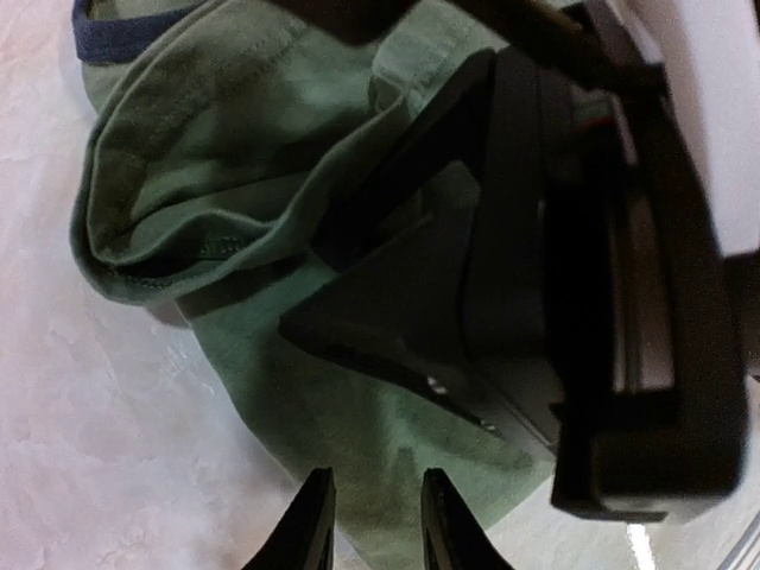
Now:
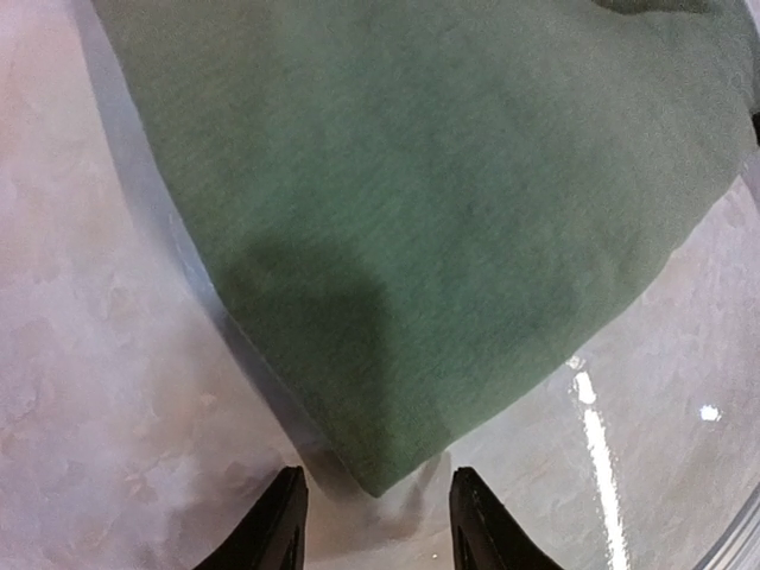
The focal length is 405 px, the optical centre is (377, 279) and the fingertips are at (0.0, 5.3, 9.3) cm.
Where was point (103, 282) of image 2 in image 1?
[191, 463]
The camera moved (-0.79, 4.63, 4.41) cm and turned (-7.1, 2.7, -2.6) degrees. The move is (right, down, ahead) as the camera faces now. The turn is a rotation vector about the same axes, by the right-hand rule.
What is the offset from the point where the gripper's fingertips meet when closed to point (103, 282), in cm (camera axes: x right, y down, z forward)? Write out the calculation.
In image 1: (191, 463)
Lens distortion: too large to triangulate
Depth: about 8.4 cm
Right of the camera: about -6.7 cm
Down from the camera: about 0.1 cm
From the fingertips = (right, down, depth) - fingertips = (-6.7, 0.1, 8.4) - (0.0, 5.3, 9.3) = (-6.7, -5.2, -0.9) cm
Between the fingers? no
